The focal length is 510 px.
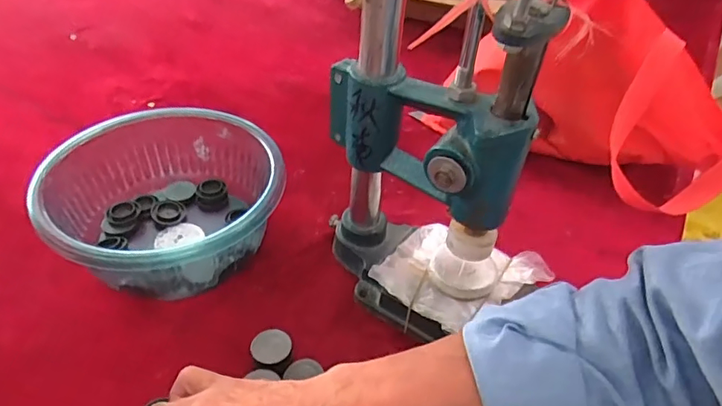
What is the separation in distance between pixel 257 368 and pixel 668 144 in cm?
49.6

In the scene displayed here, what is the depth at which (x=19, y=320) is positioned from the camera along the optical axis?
1.422ft

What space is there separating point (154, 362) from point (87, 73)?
1.808 ft

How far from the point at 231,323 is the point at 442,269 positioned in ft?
0.620

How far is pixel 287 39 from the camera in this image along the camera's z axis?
2.876 ft

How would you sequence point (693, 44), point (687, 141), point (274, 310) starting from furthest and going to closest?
point (693, 44) > point (687, 141) > point (274, 310)

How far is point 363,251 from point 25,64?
64.5 centimetres

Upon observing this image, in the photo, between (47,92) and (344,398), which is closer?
(344,398)

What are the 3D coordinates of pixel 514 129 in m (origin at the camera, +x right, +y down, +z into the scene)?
(0.099, -0.048, 0.325)

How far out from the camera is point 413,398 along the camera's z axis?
0.300 metres

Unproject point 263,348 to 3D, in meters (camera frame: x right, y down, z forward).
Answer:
(-0.079, 0.118, 0.408)

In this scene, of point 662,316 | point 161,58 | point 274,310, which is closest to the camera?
point 662,316

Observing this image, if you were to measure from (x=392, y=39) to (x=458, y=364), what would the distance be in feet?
0.755

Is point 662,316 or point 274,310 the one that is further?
point 274,310

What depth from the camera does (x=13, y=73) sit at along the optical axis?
2.446 ft

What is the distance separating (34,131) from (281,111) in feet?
1.044

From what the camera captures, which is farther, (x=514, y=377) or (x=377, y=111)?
(x=377, y=111)

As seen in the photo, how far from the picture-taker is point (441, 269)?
0.441 m

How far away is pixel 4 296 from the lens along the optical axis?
1.466 ft

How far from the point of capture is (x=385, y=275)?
0.439 m

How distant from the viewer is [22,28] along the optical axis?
853 mm

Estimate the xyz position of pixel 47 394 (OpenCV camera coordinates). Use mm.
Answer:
(-242, 148, 390)

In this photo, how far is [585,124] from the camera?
60.9 cm
